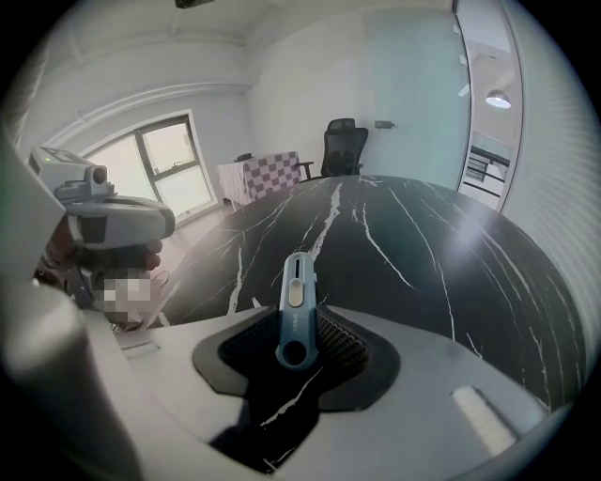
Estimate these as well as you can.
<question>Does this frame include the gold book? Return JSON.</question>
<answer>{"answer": false}</answer>
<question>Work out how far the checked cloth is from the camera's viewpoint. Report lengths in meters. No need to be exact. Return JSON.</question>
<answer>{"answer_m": 1.2}</answer>
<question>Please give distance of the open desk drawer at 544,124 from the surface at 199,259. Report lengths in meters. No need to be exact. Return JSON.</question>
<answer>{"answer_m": null}</answer>
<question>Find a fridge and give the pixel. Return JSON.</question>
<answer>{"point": null}</answer>
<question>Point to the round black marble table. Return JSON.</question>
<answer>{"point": [404, 244]}</answer>
